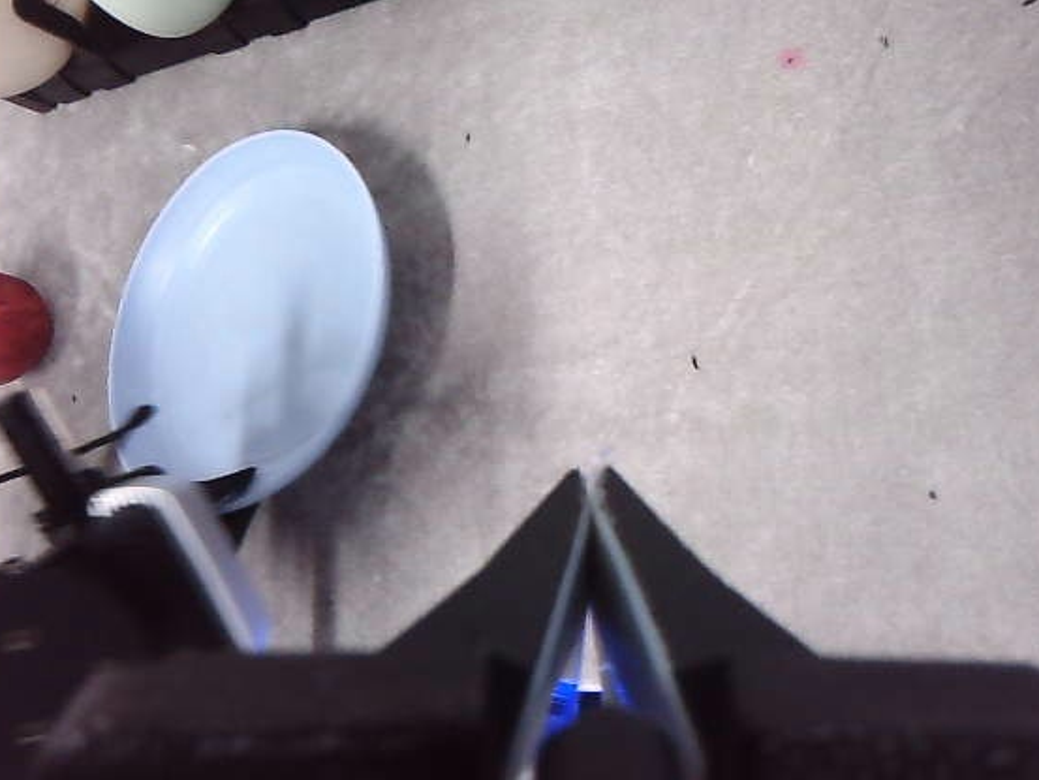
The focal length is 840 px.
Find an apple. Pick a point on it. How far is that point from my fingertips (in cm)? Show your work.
Where the fingertips would meet: pixel (594, 489), depth ≈ 13.4 cm
Apple: pixel (8, 329), depth ≈ 49.1 cm
Ahead = object depth − fingertip depth = 49.1 − 13.4 = 35.7 cm
Right of the fingertips ≈ -33.9 cm
Down from the fingertips ≈ -2.4 cm
Distance = √(ahead² + right² + down²) = √(35.7² + (-33.9)² + (-2.4)²) = 49.3 cm
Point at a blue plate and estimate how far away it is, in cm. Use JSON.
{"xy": [250, 309], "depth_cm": 46.1}
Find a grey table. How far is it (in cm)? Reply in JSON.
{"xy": [825, 252], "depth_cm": 33.4}
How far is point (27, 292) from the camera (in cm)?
50.9
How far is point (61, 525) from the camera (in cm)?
30.0
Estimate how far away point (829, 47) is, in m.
0.346
